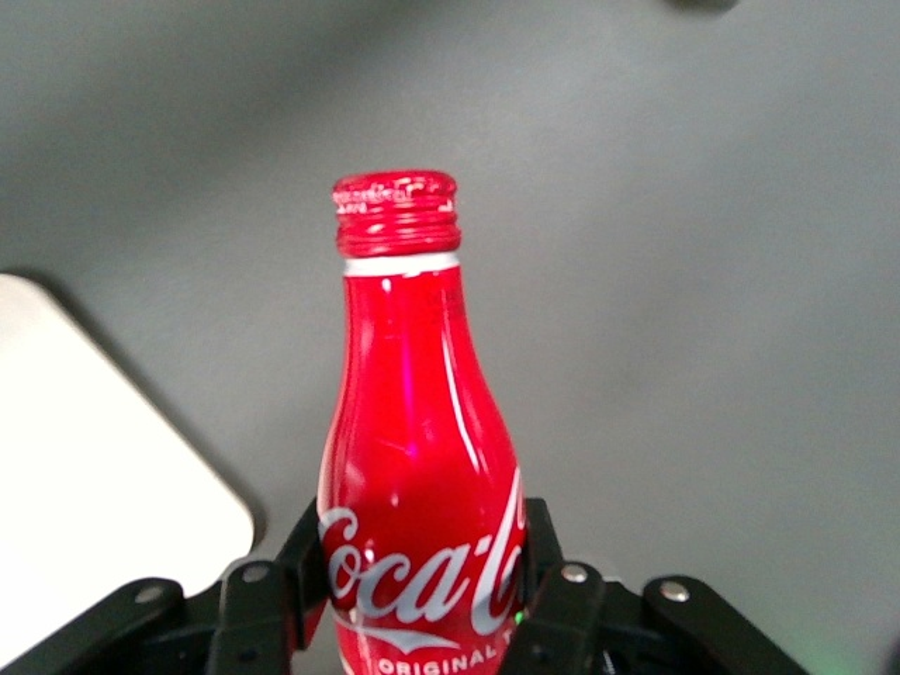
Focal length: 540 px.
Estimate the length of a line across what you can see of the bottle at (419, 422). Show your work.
Actual size ≈ 3.9 cm
Opposite edges: (332, 422), (502, 422)
Size in the image = 502 - 332 = 170 px
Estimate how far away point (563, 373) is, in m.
0.426
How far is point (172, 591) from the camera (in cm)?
10.3
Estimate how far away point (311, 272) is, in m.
0.386
